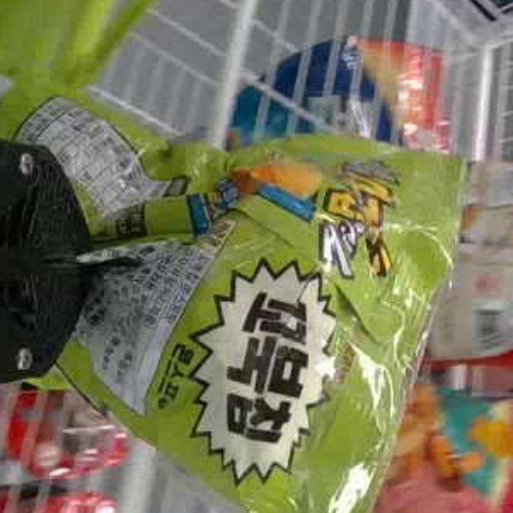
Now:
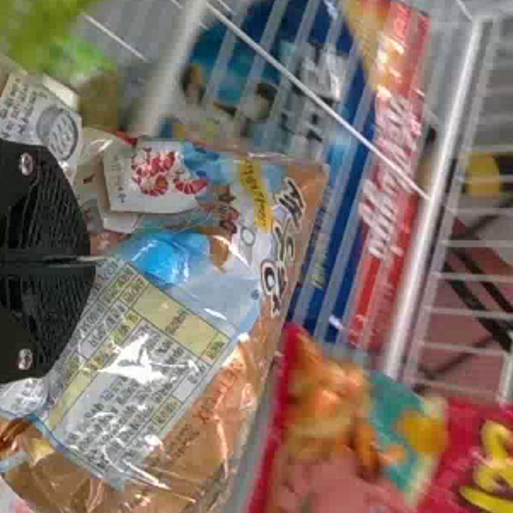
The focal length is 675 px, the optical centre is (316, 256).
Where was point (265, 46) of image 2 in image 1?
[296, 102]
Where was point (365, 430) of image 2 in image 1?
[440, 441]
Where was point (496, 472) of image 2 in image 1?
out of view
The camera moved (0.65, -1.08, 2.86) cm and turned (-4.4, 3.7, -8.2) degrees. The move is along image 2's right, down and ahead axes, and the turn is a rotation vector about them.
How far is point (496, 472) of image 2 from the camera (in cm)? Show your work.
Match in image 1: out of view, so can't triangulate
Depth ≈ 34.9 cm
